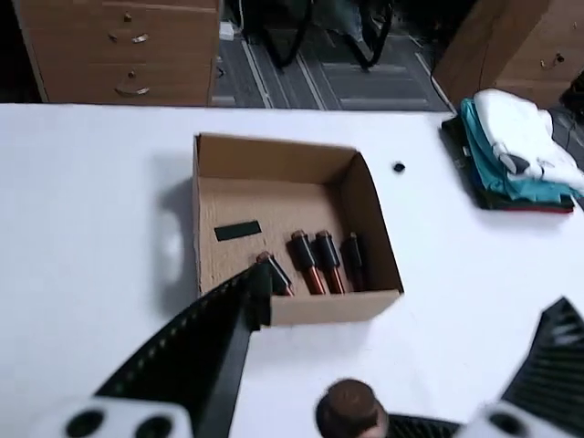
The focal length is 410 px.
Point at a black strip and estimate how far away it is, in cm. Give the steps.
Position in the image: (238, 231)
Opposite edges: (215, 235), (259, 227)
Apparent size = sqrt((259 - 215)^2 + (235 - 227)^2) = 45 px
Actual size: about 5.1 cm
Depth = focal length * actual size / apparent size = 410 * 5.1 / 45 = 46.5 cm
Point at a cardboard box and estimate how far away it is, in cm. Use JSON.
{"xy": [275, 155], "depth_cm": 48.7}
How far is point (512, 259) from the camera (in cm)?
56.6
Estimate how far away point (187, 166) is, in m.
0.51
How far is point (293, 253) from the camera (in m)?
0.47
